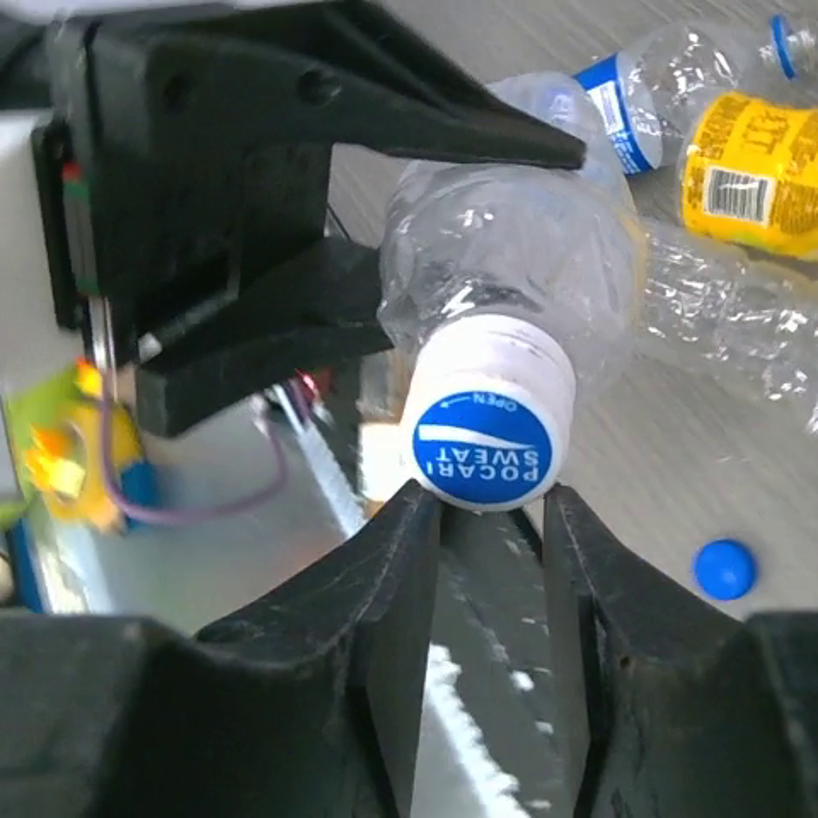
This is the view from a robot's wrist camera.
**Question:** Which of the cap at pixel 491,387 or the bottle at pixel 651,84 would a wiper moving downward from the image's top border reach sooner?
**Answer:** the bottle

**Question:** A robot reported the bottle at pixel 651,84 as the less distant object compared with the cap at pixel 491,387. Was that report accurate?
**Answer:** no

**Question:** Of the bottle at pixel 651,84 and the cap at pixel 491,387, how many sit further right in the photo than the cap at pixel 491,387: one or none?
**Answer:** one

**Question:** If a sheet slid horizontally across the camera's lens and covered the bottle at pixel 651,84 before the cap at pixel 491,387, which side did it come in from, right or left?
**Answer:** right

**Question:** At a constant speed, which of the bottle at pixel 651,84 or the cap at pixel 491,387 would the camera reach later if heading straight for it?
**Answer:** the bottle

